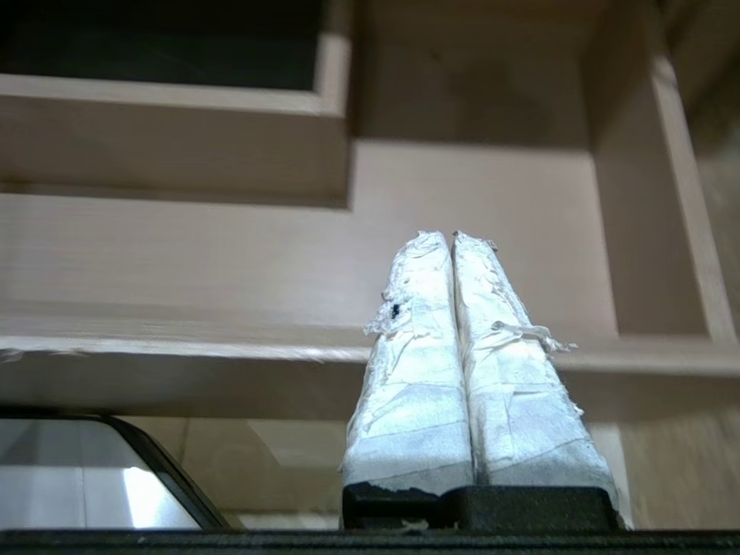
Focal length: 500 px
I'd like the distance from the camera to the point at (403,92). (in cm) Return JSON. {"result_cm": 50.3}
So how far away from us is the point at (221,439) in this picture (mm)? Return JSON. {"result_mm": 606}
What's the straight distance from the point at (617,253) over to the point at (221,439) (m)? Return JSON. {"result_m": 0.486}
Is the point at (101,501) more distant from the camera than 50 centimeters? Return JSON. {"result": false}
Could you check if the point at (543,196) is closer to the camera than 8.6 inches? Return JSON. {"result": false}
